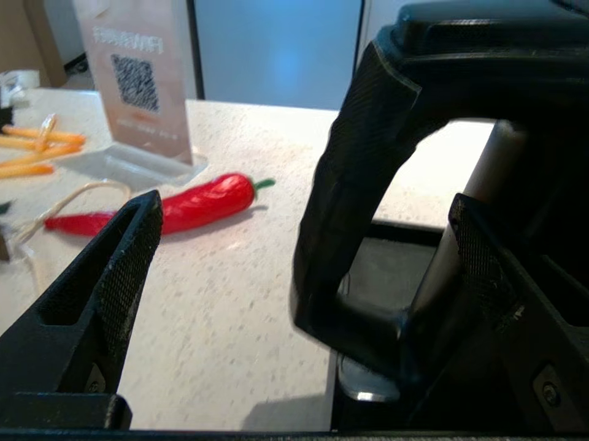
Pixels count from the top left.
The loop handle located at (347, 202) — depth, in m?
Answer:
About 0.123 meters.
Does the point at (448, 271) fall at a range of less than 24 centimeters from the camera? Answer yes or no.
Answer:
Yes.
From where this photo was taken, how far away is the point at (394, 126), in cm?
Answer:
About 10.5 centimeters.
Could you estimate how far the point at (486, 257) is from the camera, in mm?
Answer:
About 105 millimeters.
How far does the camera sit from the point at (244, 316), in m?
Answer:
About 0.253 meters.
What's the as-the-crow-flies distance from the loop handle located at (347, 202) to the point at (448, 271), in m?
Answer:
About 0.053 meters.
